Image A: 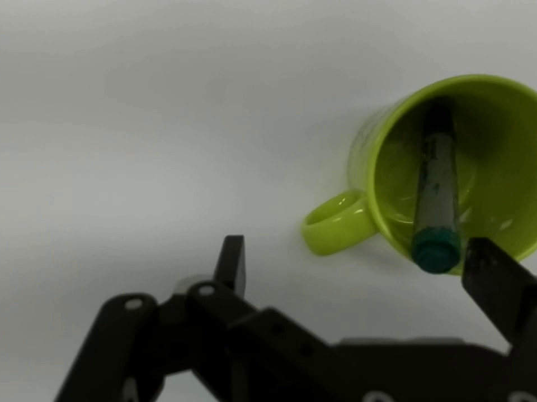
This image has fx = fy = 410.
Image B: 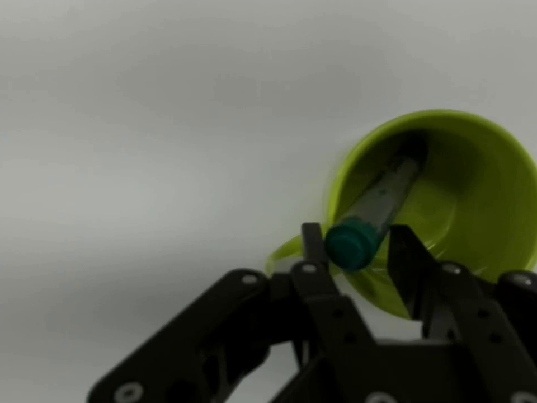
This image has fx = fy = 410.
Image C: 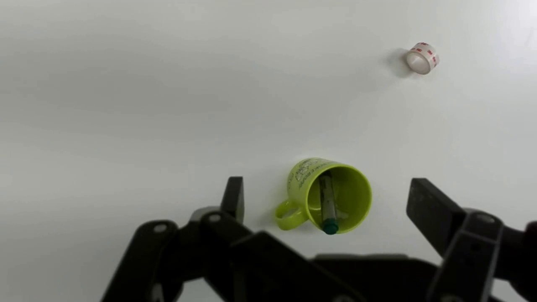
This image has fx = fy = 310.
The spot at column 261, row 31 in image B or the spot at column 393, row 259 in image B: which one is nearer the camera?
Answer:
The spot at column 393, row 259 in image B.
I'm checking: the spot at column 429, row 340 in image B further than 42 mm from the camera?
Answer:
Yes.
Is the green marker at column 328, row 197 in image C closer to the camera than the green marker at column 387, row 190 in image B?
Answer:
No.
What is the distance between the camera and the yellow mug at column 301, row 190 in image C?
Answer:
378 mm.
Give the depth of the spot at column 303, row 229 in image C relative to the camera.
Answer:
466 mm.
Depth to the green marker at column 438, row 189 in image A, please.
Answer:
183 mm.
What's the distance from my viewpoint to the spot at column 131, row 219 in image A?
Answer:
288 mm.
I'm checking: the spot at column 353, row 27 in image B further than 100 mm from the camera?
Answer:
Yes.
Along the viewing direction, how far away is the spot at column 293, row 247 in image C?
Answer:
465 mm.
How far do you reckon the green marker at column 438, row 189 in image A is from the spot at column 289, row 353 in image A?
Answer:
128 mm.
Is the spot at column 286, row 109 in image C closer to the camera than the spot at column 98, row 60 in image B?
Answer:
No.
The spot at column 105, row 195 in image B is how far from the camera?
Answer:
276 mm.
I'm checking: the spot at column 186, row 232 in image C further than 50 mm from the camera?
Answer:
Yes.
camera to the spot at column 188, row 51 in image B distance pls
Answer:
262 mm.
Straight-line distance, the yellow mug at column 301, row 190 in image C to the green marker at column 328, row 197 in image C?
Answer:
36 mm.
